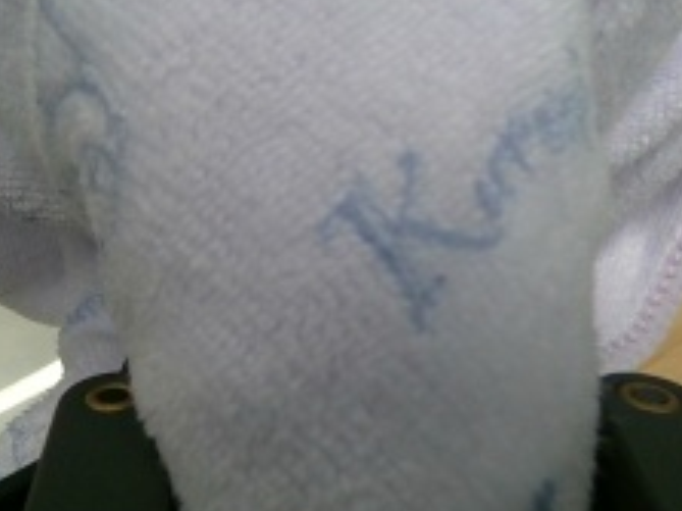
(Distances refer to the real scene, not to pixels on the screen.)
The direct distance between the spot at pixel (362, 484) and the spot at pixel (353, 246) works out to 1 in.
